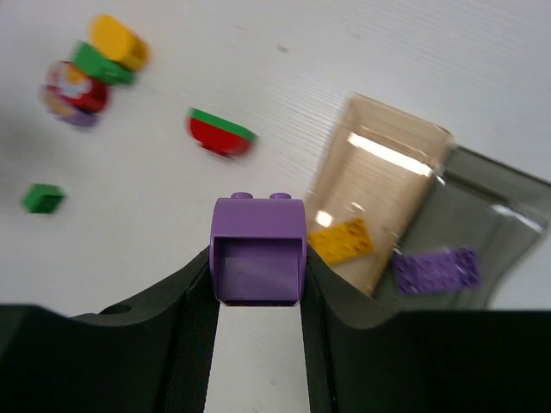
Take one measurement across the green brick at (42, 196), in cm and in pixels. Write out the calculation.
Physical span ≈ 3.5 cm
Edge pixels: (42, 212), (43, 184)
Span in pixels = √((43 - 42)² + (212 - 184)²) = 28 px
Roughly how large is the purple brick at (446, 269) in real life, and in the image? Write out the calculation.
Physical span ≈ 6.3 cm
Edge pixels: (396, 275), (477, 267)
Span in pixels = √((477 - 396)² + (275 - 267)²) = 81 px
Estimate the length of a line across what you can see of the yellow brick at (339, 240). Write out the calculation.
Physical span ≈ 3.1 cm
Edge pixels: (335, 226), (346, 260)
Span in pixels = √((346 - 335)² + (260 - 226)²) = 36 px
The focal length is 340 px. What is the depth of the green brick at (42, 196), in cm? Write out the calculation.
Distance = focal length · physical span / span in pixels = 340 · 3.5 / 28 = 42.5 cm
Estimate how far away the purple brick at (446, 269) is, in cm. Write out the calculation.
Distance = focal length · physical span / span in pixels = 340 · 6.3 / 81 = 26.4 cm
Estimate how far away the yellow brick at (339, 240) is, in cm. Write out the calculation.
Distance = focal length · physical span / span in pixels = 340 · 3.1 / 36 = 29.3 cm
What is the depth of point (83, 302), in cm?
40.3
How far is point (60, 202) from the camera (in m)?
0.417
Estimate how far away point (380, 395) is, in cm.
4.7
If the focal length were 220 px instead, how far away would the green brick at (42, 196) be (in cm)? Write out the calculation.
Distance = focal length · physical span / span in pixels = 220 · 3.5 / 28 = 27.5 cm
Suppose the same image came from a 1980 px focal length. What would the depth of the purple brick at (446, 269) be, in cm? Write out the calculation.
Distance = focal length · physical span / span in pixels = 1980 · 6.3 / 81 = 154.0 cm
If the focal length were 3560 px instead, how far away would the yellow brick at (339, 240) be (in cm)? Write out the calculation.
Distance = focal length · physical span / span in pixels = 3560 · 3.1 / 36 = 306.6 cm
